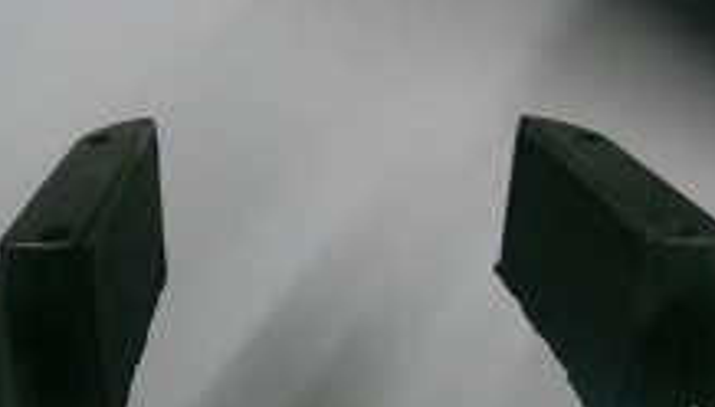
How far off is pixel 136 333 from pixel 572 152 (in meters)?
0.062

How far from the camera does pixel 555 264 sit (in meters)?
0.098

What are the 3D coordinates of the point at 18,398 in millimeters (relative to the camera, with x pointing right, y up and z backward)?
(-31, -18, -63)

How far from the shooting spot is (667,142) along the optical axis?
176 mm

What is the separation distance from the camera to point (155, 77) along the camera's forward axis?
0.161 metres

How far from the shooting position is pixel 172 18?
0.559 ft

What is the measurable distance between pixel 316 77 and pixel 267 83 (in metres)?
0.012

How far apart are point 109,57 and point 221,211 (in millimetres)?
49

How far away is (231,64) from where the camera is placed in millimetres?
167

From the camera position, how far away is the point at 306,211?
15.0 cm

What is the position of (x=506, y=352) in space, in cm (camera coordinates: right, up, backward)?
(2.9, -2.9, -14.2)

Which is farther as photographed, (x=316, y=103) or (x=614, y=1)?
(x=614, y=1)

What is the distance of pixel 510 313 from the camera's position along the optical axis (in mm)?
147

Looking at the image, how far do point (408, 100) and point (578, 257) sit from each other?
0.084 m

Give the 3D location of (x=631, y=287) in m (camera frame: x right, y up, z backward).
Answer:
(0.030, -0.009, -0.083)

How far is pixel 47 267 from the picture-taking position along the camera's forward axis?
0.071 metres

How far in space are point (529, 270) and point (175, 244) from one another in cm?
7.1

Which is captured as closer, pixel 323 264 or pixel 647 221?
pixel 647 221

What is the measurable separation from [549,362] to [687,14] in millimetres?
112

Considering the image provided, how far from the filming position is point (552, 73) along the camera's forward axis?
7.14 inches

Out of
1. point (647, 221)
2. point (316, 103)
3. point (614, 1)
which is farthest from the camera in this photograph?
point (614, 1)

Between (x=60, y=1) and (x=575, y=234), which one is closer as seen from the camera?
(x=575, y=234)

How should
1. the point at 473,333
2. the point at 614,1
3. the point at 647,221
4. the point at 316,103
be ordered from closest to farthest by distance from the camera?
the point at 647,221 → the point at 473,333 → the point at 316,103 → the point at 614,1
